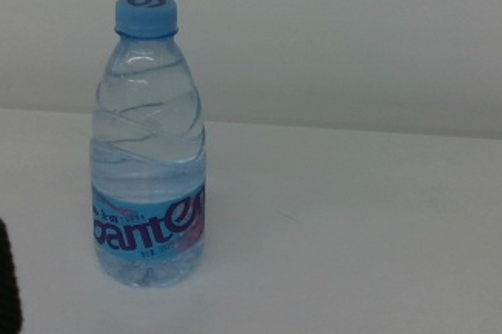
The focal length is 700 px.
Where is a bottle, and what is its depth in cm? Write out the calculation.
Position in the image: (148, 131)
Opposite edges: (91, 140), (204, 140)
Span in pixels = 204 - 91 = 113 px
Physical span ≈ 6.0 cm
Depth = focal length · physical span / span in pixels = 700 · 6.0 / 113 = 37.2 cm
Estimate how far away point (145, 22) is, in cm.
34.9
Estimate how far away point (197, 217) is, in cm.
40.1
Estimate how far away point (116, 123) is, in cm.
36.3
